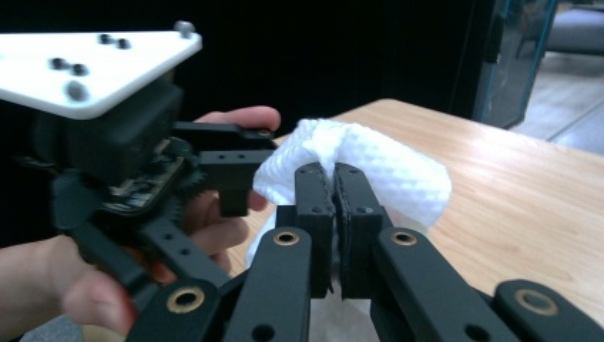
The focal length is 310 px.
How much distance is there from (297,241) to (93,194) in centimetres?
9.8

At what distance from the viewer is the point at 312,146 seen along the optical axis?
107 millimetres

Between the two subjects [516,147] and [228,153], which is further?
[516,147]

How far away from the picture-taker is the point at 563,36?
100.21 inches

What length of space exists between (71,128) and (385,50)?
145.9 centimetres

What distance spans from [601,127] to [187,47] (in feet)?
8.197

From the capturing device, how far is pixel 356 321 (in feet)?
0.292

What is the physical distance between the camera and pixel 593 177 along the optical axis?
0.368 metres

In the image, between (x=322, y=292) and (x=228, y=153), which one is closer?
(x=322, y=292)

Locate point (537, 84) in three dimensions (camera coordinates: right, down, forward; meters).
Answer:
(1.939, -0.705, 2.514)

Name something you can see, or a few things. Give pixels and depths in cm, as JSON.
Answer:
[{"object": "white wipe", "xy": [399, 177], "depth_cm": 10.3}]

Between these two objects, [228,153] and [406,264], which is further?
[228,153]

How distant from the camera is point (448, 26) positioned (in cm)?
118.9

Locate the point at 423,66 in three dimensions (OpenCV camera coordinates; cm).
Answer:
(52.1, -44.4, 130.8)

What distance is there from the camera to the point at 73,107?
8.3 cm

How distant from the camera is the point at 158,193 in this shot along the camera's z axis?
0.127 m

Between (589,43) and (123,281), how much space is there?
3.509 metres

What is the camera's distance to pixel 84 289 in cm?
11.5
